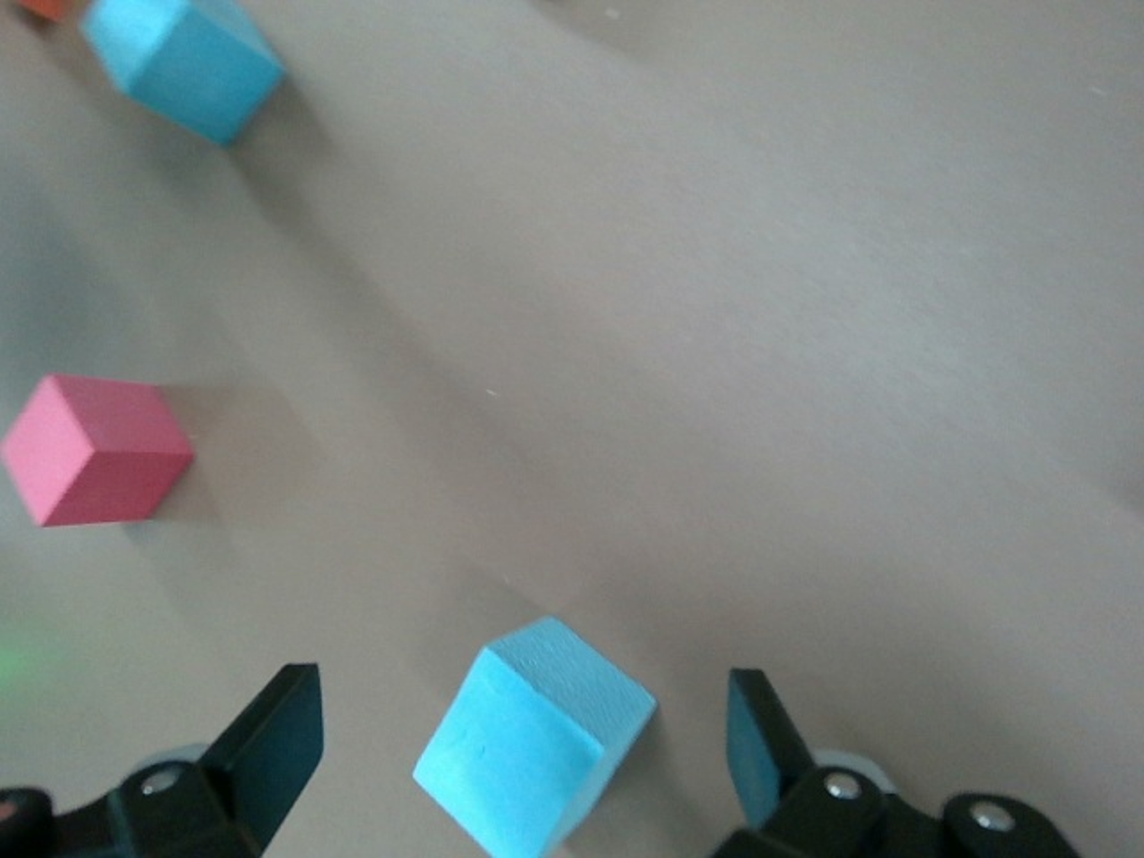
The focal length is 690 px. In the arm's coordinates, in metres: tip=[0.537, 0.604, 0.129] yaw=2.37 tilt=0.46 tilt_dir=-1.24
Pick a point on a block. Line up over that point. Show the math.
Block: at (529, 742)
Going straight down, the gripper lands at: (681, 598)
Offset right in the image ≈ -0.042 m
Offset up in the image ≈ -0.045 m
Image right, in the arm's axes = (cos(yaw), sin(yaw)) = (cos(2.37), sin(2.37)) = (-0.717, 0.697)
Image up, in the arm's axes = (-sin(yaw), cos(yaw)) = (-0.697, -0.717)
Move = offset right × image right + offset up × image up = -0.042 × (-0.717, 0.697) + (-0.045) × (-0.697, -0.717) = (0.061, 0.003) m
Target = tip + move = (0.537, 0.604) + (0.061, 0.003) = (0.598, 0.607) m
Length of the move = √(0.061² + 0.003²) = 0.061 m
Lined up before moving (within 0.02 m)? 0.061 ≥ 0.02, so no
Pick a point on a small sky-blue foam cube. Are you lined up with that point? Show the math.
Small sky-blue foam cube: at (197, 61)
Going straight down, the gripper lands at: (681, 598)
Offset right in the image ≈ -0.250 m
Offset up in the image ≈ 0.280 m
Image right, in the arm's axes = (cos(yaw), sin(yaw)) = (cos(2.37), sin(2.37)) = (-0.717, 0.697)
Image up, in the arm's axes = (-sin(yaw), cos(yaw)) = (-0.697, -0.717)
Move = offset right × image right + offset up × image up = -0.250 × (-0.717, 0.697) + 0.280 × (-0.697, -0.717) = (-0.016, -0.375) m
Target = tip + move = (0.537, 0.604) + (-0.016, -0.375) = (0.521, 0.229) m
Length of the move = √((-0.016)² + (-0.375)²) = 0.375 m
Lined up (within 0.02 m)? 0.375 ≥ 0.02, so no
